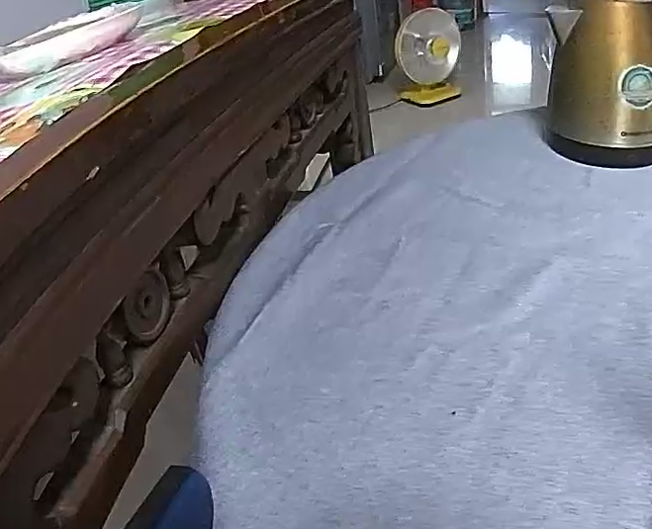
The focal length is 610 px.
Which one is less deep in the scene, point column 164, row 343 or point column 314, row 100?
Point column 164, row 343.

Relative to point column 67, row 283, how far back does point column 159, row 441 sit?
About 3.6 inches.

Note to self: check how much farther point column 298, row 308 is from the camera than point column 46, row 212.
About 7.2 inches.

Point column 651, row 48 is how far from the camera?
About 22.6 inches.

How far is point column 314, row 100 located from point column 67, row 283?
About 21.1 inches.

